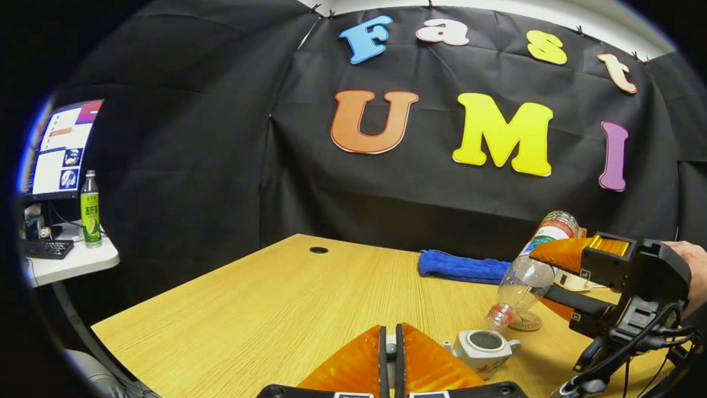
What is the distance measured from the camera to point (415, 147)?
773 millimetres

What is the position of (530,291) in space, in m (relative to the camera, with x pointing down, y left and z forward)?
(0.095, -0.165, 0.168)

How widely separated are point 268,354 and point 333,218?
0.65 metres

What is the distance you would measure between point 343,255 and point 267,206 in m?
0.43

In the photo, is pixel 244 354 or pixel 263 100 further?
pixel 263 100

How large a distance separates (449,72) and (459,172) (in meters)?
0.47

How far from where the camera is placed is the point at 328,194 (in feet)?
2.77

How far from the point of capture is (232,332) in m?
0.23

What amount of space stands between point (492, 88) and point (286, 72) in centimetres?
82.3

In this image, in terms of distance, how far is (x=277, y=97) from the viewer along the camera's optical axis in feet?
2.95

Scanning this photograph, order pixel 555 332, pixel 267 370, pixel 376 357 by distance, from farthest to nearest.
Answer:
1. pixel 555 332
2. pixel 267 370
3. pixel 376 357

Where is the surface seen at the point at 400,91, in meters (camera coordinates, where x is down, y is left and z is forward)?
(-0.466, -0.156, 0.825)

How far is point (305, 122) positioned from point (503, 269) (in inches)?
34.42

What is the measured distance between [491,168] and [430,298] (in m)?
0.52

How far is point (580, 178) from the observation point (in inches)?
21.74

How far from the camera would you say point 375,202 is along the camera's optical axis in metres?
0.79

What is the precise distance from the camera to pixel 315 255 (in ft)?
2.02

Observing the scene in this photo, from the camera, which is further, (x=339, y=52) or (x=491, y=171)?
(x=339, y=52)

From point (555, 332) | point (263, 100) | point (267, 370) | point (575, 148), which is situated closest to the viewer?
point (267, 370)

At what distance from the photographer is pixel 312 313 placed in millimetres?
318

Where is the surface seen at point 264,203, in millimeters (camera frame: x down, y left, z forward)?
(10, 341, 893)

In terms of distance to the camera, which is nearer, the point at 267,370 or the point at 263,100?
the point at 267,370

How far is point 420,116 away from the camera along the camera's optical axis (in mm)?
785
